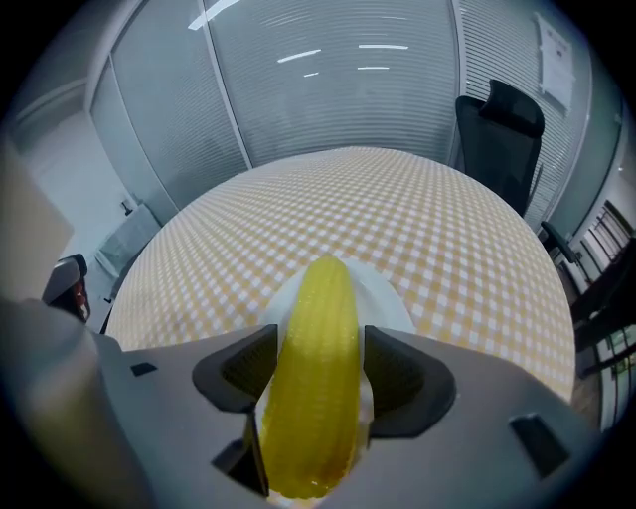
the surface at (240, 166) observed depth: 777 mm.
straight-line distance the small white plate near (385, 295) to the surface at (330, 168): 386 mm.
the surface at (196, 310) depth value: 147 mm.
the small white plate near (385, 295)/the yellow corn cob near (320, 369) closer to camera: The yellow corn cob.
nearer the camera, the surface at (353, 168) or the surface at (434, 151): The surface at (353, 168).
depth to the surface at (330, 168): 388 mm.
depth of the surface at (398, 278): 138 mm.
